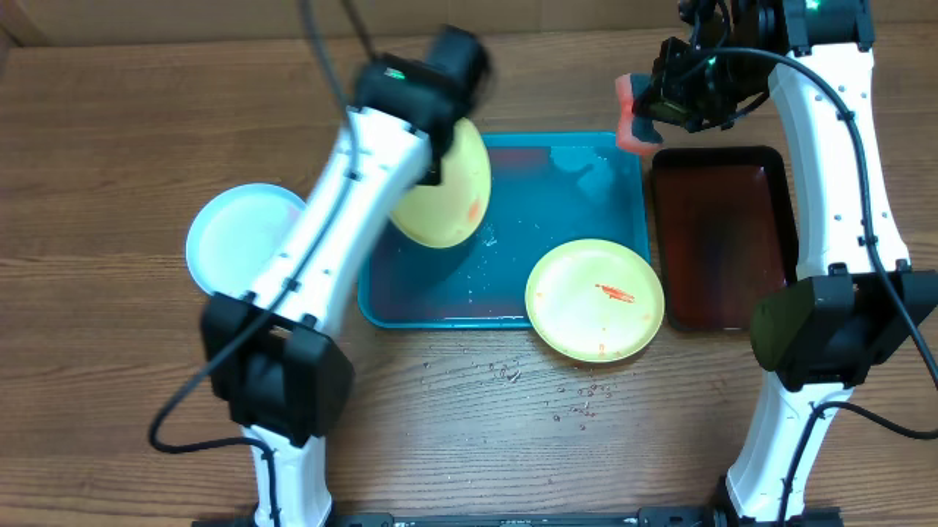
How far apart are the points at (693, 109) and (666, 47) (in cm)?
6.8
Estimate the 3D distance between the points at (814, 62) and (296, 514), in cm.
58.6
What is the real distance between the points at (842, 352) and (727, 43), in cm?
30.5
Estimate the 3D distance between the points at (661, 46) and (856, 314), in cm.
32.2
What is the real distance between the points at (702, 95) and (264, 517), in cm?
59.5
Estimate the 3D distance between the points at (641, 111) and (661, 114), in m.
0.06
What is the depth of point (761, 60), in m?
0.56
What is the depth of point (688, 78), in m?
0.67
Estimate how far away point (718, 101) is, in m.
0.66
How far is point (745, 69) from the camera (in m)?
0.61
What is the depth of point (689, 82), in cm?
66.8
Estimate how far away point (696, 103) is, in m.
0.68
